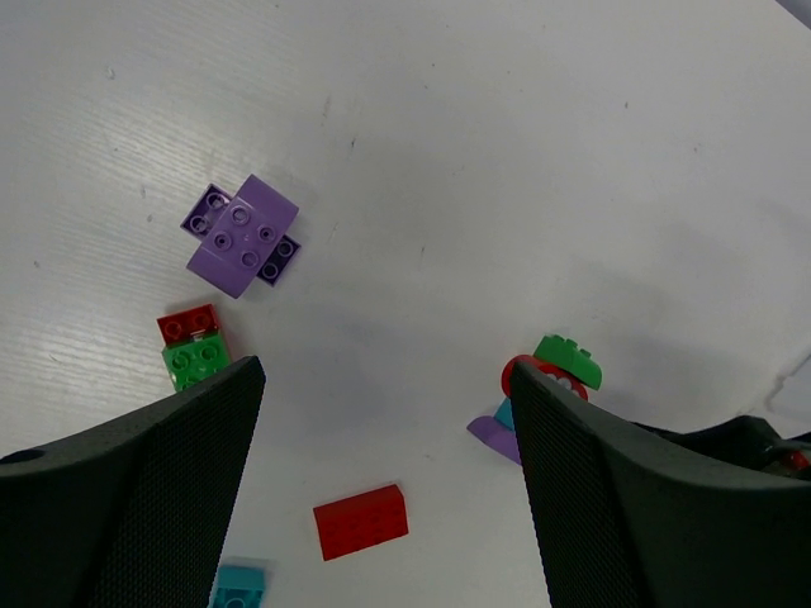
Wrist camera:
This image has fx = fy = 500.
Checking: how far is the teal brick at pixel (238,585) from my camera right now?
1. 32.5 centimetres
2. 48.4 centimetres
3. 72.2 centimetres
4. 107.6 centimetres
1
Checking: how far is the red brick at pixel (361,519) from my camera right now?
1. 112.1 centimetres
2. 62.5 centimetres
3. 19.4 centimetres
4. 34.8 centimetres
4
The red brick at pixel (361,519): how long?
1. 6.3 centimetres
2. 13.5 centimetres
1
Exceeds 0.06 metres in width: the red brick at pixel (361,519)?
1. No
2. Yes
1
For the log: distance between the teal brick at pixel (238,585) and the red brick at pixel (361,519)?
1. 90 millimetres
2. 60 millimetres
1
